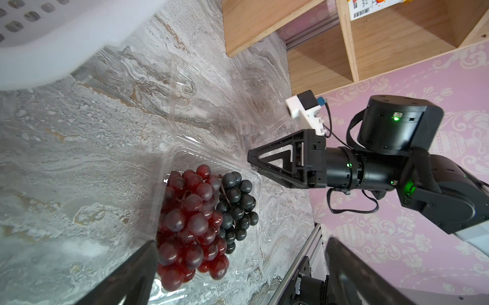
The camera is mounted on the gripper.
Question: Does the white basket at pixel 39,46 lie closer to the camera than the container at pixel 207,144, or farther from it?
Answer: closer

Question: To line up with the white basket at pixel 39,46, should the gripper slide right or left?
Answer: left

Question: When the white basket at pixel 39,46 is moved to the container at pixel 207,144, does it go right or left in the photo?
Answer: right

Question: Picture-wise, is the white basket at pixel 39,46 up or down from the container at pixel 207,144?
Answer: up

